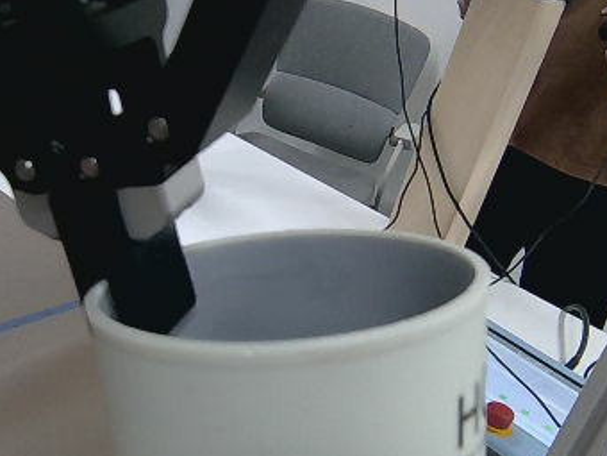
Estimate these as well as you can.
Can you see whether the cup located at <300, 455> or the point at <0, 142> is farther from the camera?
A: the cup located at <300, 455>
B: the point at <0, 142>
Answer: B
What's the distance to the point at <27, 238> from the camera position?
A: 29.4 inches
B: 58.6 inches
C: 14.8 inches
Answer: A
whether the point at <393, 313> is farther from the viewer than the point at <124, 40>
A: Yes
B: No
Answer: A
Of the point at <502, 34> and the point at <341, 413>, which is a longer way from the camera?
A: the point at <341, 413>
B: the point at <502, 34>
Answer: B
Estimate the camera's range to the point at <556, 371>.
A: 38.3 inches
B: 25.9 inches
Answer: A
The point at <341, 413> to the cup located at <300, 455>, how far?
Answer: 0.4 inches.
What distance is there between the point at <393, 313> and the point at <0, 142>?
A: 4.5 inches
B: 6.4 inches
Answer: A
